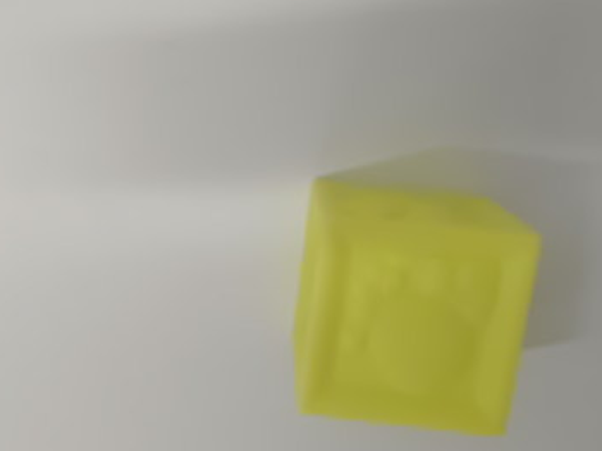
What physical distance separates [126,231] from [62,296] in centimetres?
3.0

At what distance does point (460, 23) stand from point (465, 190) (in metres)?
0.049

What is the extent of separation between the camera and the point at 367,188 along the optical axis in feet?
0.872

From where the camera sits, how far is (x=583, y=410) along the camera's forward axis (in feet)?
0.939

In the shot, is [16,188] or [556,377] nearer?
[16,188]

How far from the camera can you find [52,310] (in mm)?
271

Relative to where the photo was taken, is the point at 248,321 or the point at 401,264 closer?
the point at 401,264

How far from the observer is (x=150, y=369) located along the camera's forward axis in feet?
0.909

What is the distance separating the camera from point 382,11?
25.4 cm

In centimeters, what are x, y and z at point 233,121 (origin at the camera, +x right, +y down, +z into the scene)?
(-2.0, -3.1, 26.0)

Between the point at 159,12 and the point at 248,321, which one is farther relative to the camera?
the point at 248,321

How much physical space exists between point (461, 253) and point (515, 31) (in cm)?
7.7

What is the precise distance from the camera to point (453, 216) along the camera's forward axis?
240mm

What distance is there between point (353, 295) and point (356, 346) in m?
0.014

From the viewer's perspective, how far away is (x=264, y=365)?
0.278 m

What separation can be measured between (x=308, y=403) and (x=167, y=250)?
72 millimetres

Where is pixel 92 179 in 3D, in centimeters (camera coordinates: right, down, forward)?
(-6.3, -1.4, 26.2)

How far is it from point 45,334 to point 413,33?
146 millimetres

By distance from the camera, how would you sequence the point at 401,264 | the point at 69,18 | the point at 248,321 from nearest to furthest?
the point at 401,264 < the point at 69,18 < the point at 248,321

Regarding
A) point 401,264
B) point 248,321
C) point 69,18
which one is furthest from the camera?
point 248,321

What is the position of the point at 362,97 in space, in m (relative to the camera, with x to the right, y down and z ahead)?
(0.018, -0.038, 0.260)

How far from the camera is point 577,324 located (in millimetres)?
279

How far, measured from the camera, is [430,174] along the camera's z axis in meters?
0.266
